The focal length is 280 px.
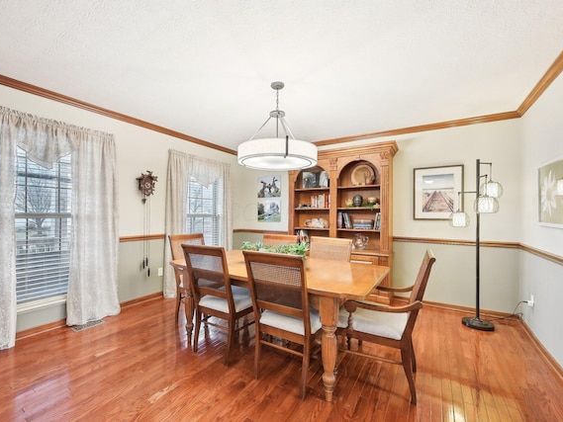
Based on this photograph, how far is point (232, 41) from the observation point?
192 centimetres

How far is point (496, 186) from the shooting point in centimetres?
295

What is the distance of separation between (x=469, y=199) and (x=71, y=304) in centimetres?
477

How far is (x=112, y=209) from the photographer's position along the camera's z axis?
3162mm

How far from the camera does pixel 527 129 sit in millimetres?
3034

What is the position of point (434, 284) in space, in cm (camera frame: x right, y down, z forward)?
(201, 96, 371)

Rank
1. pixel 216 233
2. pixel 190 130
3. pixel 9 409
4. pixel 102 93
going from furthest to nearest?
pixel 216 233 → pixel 190 130 → pixel 102 93 → pixel 9 409

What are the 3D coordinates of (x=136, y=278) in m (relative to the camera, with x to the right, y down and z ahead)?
(-1.91, 0.88, 3.53)

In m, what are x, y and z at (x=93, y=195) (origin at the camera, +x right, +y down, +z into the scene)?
(-2.12, -0.18, 3.01)

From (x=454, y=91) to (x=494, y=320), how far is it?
2.57 metres

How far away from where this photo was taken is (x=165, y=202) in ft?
12.8

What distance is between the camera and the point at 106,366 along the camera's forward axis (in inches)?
84.0

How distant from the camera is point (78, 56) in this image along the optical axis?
2.10 m

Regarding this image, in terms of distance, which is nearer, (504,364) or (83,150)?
(504,364)

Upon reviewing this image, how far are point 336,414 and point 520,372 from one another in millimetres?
1596

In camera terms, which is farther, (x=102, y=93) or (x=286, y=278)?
(x=102, y=93)

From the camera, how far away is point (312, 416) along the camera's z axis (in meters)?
1.66

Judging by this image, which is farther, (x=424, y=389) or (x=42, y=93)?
(x=42, y=93)

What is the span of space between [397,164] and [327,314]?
9.39ft

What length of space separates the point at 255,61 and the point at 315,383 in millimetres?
2471

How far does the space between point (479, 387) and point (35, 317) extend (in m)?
3.89

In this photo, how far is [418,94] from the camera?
9.18 ft

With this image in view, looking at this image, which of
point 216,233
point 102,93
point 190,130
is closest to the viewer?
point 102,93
